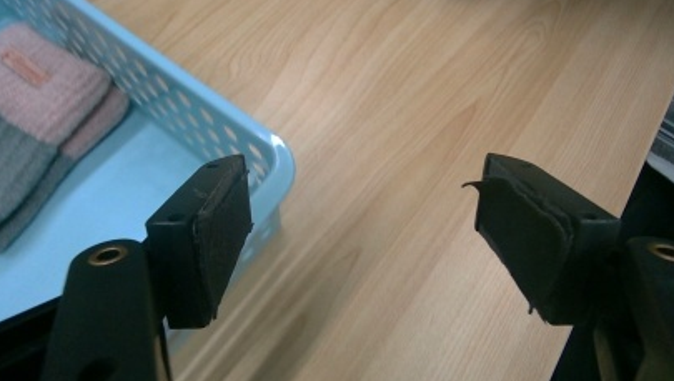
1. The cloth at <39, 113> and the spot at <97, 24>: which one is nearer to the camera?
the spot at <97, 24>
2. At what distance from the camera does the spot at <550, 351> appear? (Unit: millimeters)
It's roughly 201 millimeters from the lens.
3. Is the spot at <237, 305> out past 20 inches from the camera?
No
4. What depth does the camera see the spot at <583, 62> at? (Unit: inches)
It's roughly 12 inches from the lens.
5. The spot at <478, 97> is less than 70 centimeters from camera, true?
Yes
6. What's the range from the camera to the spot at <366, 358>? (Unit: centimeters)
Its depth is about 19 centimeters.
